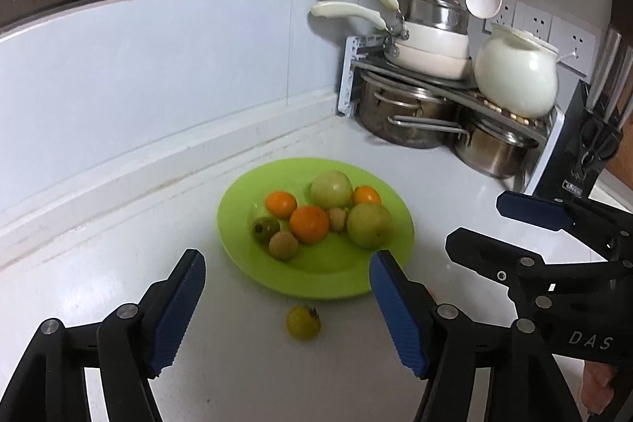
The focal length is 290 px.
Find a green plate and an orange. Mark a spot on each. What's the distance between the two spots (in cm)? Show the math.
Green plate: at (331, 268), depth ~ 27.3 cm
Orange: at (310, 221), depth ~ 28.2 cm
Offset in the image plane ~ 5.0 cm
Depth offset = 28.2 - 27.3 = 0.9 cm
Straight-line distance = sqrt(offset in the image plane**2 + depth offset**2) = sqrt(5.0**2 + 0.9**2) = 5.1 cm
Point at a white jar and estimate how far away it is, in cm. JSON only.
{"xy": [515, 65], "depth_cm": 29.5}
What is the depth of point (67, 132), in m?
0.255
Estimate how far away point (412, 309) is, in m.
0.075
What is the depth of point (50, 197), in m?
0.263
